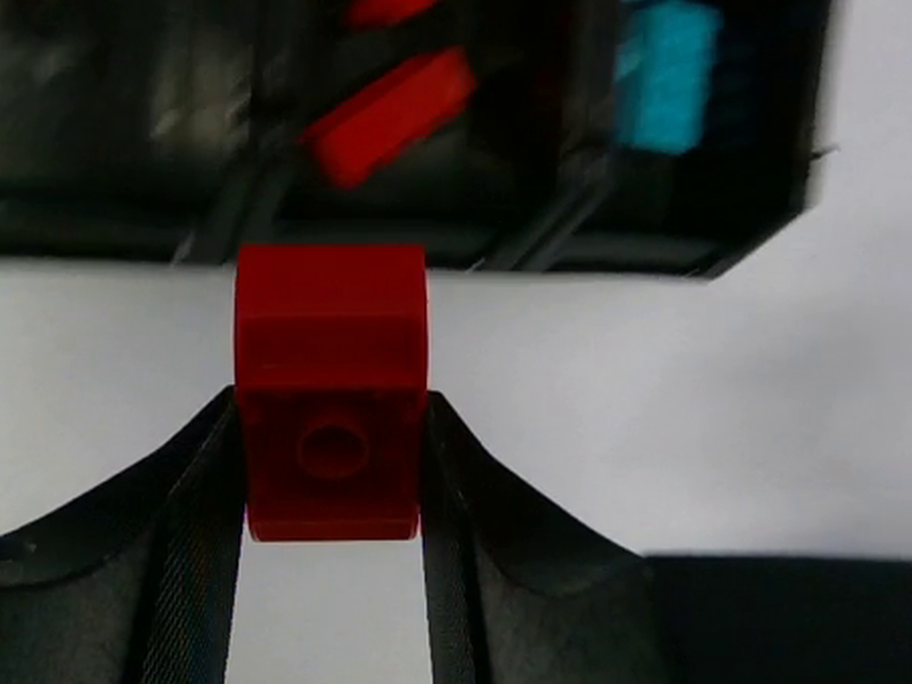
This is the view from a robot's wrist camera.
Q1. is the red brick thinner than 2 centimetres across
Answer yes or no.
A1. No.

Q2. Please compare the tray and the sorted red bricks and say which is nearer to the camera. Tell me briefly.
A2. The tray is nearer the lens.

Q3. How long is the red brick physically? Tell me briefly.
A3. It's about 5.4 centimetres long.

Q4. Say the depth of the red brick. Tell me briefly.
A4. Roughly 12.8 centimetres from the viewpoint.

